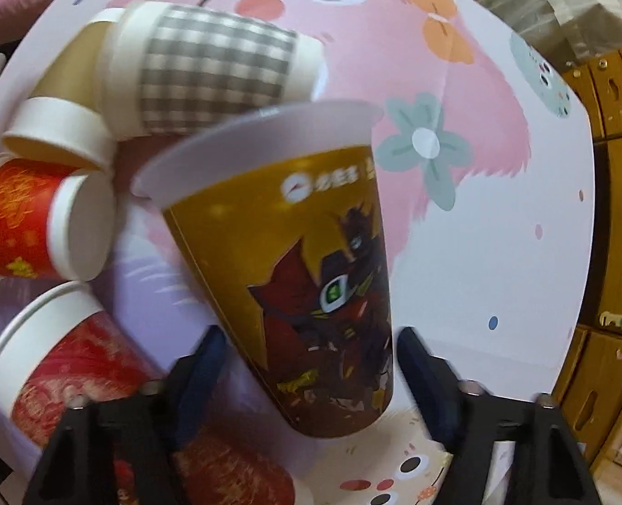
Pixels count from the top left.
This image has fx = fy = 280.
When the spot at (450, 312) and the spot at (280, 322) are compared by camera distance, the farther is the spot at (450, 312).
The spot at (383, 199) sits 181 millimetres from the camera.
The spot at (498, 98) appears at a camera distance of 196 millimetres.
